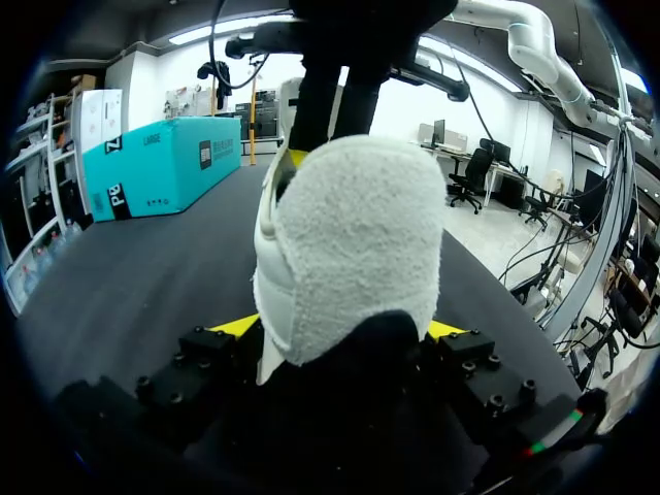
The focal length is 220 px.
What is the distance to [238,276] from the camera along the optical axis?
0.175 m

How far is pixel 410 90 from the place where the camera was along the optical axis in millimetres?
2607

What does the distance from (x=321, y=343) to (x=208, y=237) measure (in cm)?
22.5

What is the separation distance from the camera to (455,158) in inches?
105.35

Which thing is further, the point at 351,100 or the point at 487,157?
the point at 487,157

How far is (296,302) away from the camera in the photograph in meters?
0.063

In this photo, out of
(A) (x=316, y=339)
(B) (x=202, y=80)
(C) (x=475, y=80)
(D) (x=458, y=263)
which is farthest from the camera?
(C) (x=475, y=80)

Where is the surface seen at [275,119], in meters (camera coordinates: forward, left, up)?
(2.331, 0.740, 1.544)

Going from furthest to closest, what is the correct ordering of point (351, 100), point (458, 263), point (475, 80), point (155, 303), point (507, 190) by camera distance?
1. point (507, 190)
2. point (475, 80)
3. point (458, 263)
4. point (155, 303)
5. point (351, 100)

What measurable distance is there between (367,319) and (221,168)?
0.529 metres

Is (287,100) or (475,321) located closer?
(287,100)

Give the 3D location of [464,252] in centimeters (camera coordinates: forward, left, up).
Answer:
(24.0, -16.4, -1.2)

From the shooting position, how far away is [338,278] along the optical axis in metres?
0.060

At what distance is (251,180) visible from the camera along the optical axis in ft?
1.500

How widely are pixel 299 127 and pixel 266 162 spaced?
3192 millimetres

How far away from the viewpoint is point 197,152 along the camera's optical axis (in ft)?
1.049

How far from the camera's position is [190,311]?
133 millimetres

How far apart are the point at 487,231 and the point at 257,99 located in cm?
323.4

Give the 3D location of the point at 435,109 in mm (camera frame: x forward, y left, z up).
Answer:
(2794, -1647, 2176)

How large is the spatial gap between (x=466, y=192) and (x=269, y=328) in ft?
12.018

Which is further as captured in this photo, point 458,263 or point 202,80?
point 202,80

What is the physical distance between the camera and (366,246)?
5.7 centimetres

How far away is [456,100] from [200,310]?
0.229 m
